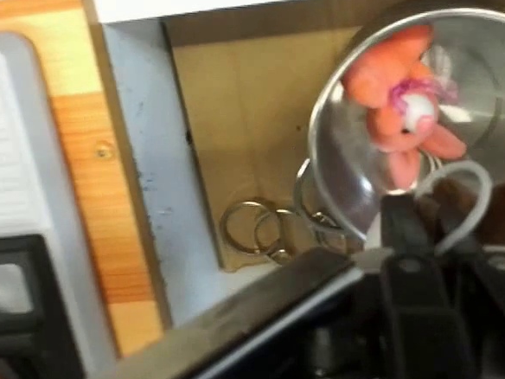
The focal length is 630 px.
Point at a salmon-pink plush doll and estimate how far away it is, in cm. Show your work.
Location: (390, 82)
Opposite edges: (368, 129), (444, 88)
Size in pixels = sqrt((444 - 368)**2 + (129 - 88)**2) = 86 px
Real size ~ 4.2 cm
Distance = focal length * real size / size in pixels = 630 * 4.2 / 86 = 30.8 cm
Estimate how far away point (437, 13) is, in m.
0.256
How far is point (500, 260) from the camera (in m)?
0.130
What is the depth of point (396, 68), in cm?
28.6
